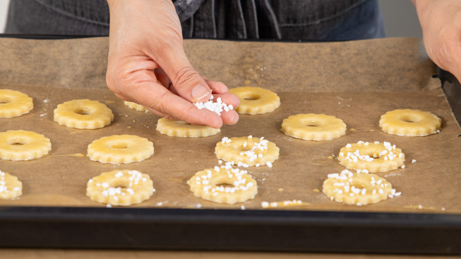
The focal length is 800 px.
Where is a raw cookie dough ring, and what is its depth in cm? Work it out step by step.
Position in the image: (356, 188)
Endpoints: (322, 185), (394, 190)
Span in the image = √((394 - 322)² + (190 - 185)²) = 72 px
Physical span ≈ 5.6 cm
Depth = focal length · physical span / span in the image = 800 · 5.6 / 72 = 62.2 cm
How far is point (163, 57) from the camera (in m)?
0.693
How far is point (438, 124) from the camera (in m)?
0.729
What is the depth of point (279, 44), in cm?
82.8
